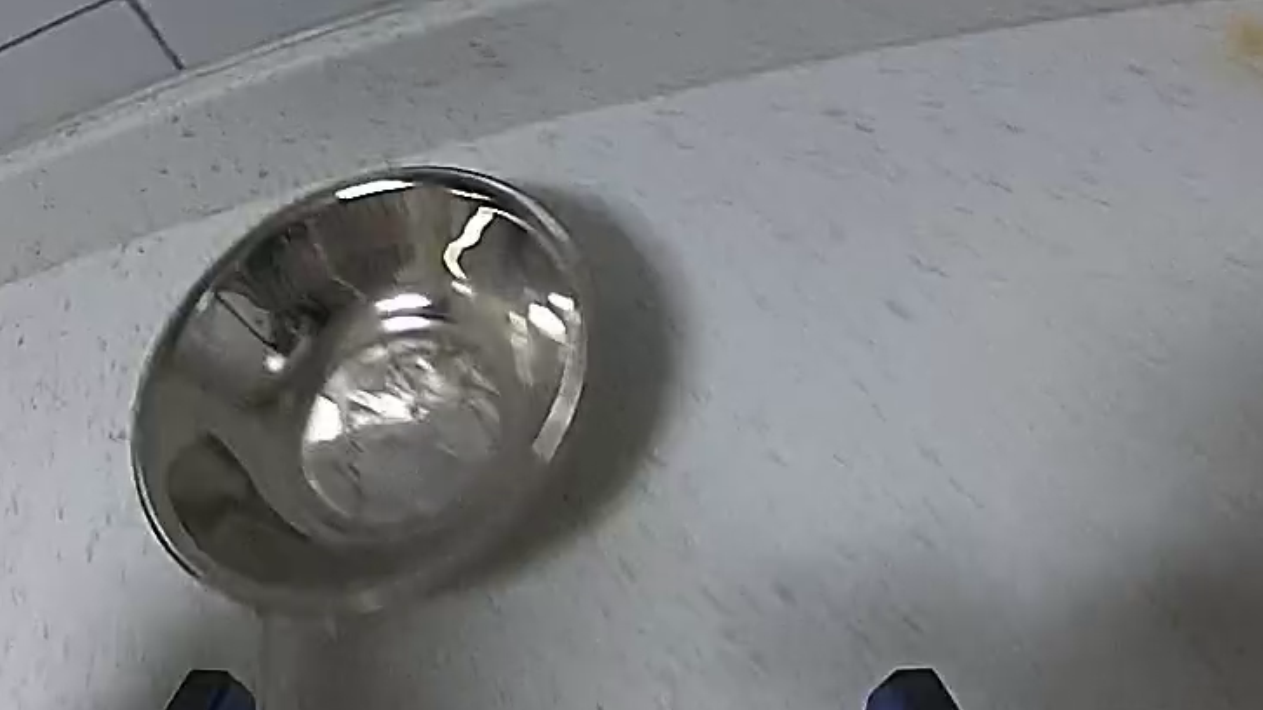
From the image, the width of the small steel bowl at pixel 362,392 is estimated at 128 millimetres.
